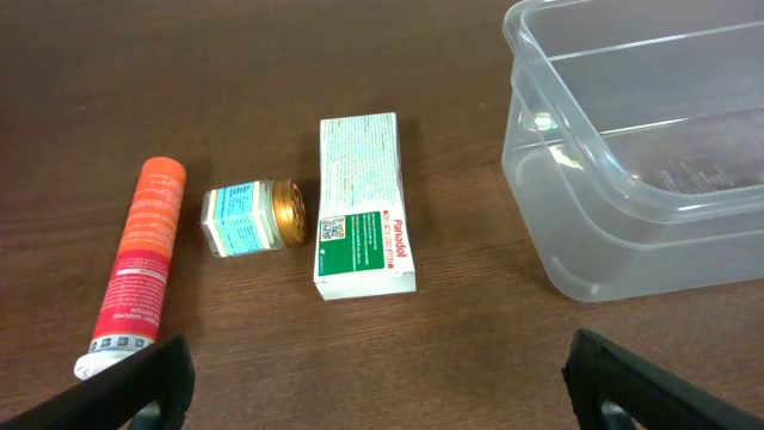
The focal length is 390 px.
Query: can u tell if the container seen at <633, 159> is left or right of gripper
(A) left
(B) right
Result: B
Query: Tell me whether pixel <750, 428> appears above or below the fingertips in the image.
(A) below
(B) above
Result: A
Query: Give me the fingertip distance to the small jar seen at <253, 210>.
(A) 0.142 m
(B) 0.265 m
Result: A
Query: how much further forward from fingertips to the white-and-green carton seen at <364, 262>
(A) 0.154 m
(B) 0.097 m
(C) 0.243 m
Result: B
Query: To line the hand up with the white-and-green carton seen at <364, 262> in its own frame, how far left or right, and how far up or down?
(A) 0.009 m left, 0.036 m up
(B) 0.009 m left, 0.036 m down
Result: B
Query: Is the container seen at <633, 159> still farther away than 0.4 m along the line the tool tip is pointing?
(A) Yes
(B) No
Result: B
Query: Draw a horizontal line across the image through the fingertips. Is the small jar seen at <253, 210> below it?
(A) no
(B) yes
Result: A
